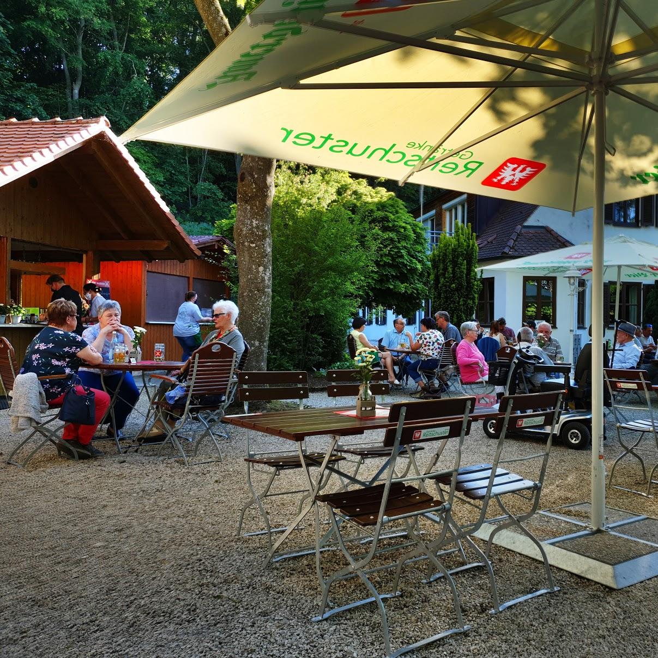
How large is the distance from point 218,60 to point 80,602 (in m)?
2.63

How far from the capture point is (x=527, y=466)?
20.1ft

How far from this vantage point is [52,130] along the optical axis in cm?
1048

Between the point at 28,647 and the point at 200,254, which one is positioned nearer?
the point at 28,647

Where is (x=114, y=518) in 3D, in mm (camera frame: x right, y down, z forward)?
(-1417, 1251, 4289)

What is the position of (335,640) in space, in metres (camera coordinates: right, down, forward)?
(0.03, 1.28, 2.67)

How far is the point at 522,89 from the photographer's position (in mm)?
4516

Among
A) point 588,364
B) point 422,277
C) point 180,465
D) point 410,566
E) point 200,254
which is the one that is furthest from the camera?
point 422,277

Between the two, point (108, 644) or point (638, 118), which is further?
point (638, 118)

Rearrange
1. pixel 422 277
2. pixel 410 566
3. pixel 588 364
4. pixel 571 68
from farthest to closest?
pixel 422 277, pixel 588 364, pixel 571 68, pixel 410 566

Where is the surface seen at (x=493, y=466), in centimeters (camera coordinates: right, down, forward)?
(80, 67, 316)

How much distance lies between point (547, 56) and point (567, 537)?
279cm

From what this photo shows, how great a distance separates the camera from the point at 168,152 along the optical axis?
33.0 m

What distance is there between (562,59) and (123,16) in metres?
34.6

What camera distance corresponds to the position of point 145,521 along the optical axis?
13.9 ft

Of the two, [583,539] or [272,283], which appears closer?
[583,539]

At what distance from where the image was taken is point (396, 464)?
241 inches

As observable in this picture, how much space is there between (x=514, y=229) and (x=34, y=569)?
21.9 meters

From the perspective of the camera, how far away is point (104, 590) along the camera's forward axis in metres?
3.14

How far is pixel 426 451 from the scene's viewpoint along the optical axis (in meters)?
6.82

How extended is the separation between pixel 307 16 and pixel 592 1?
2063 mm

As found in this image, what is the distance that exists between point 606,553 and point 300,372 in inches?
89.8

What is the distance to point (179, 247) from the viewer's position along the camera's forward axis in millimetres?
13352
